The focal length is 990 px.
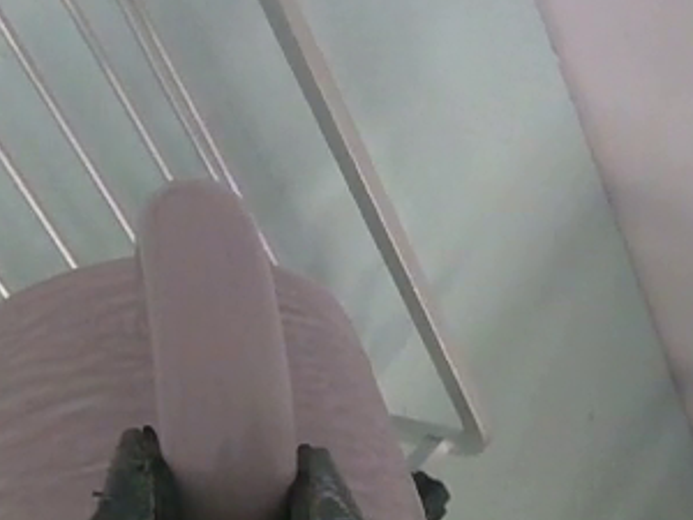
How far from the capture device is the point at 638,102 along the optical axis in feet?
1.885

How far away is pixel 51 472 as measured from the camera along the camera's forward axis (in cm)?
15.1

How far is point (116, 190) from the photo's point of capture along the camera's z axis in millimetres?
385

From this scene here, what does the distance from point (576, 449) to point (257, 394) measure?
0.516 metres

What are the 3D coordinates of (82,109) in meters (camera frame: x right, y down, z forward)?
(-0.101, -0.056, 0.374)

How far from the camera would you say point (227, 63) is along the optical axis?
1.390 feet

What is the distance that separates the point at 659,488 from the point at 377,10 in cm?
38.9

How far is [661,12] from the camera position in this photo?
53.3 cm

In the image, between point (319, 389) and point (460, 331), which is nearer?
point (319, 389)

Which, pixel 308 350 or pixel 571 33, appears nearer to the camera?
pixel 308 350

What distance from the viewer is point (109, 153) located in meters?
0.383

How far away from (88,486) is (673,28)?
46.5 cm

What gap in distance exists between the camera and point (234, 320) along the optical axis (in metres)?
0.130

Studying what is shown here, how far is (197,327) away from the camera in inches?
5.07

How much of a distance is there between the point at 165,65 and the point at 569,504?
1.214ft

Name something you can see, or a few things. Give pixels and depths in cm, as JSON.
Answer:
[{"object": "rack", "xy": [315, 88], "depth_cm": 33.5}, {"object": "pink cup", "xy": [45, 458], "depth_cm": 15.3}]

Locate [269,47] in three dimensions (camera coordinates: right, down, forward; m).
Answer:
(-0.035, -0.091, 0.439)

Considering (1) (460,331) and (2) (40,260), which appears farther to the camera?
(1) (460,331)
